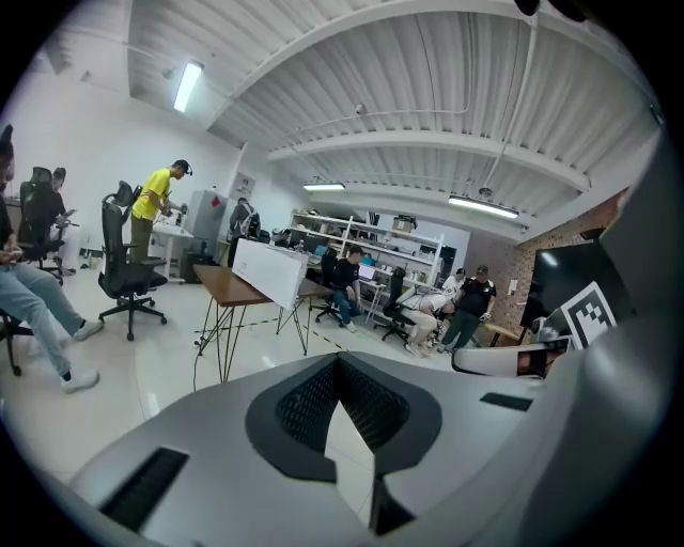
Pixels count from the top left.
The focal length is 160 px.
Depth estimate for the point at (258, 198), please. Use a full sentence.
The camera is separated from the point at (258, 198) by 3.33 meters.
Figure out whether the point at (263, 209) or the point at (462, 211) is nearer the camera. Use a full sentence.
Of the point at (462, 211) and the point at (263, 209), the one in front from the camera's view is the point at (462, 211).
So how far away from us is the point at (375, 141) in this picture? Use a full sentence.
The camera is separated from the point at (375, 141) by 1.85 meters.
Length of the straight line joining the point at (462, 211) and the point at (263, 209)? Use a full sentence.
The point at (462, 211) and the point at (263, 209) sit about 4.60 meters from each other.
distance from camera to the point at (254, 155)? Use a full sentence.
The estimated depth of the point at (254, 155) from the camera is 2.90 meters.
Estimate how far from the lens the point at (370, 256) is. Use a full sentence.
As far as I can tell, the point at (370, 256) is 3.65 meters from the camera.
